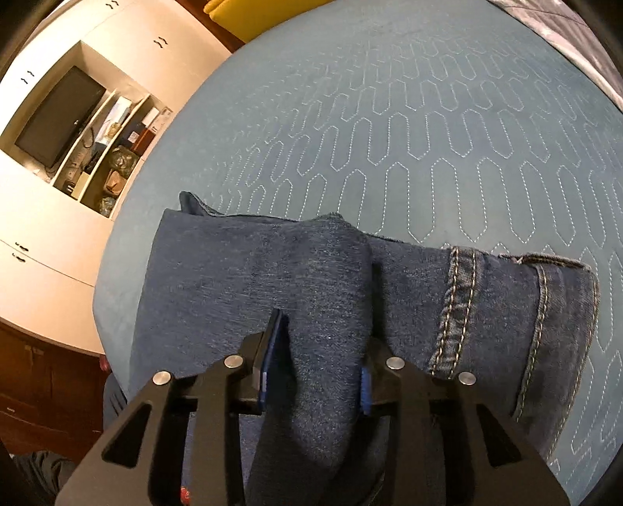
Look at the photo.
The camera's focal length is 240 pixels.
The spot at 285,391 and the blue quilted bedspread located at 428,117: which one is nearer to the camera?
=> The spot at 285,391.
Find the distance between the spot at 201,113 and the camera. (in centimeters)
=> 54.8 cm.
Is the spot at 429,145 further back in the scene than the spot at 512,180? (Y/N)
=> Y.
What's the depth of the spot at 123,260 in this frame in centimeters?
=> 44.1 cm.
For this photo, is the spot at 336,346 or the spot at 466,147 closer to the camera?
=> The spot at 336,346.
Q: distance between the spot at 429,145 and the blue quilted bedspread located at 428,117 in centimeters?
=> 4.0 cm.
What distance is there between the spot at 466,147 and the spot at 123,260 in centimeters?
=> 65.0 cm.
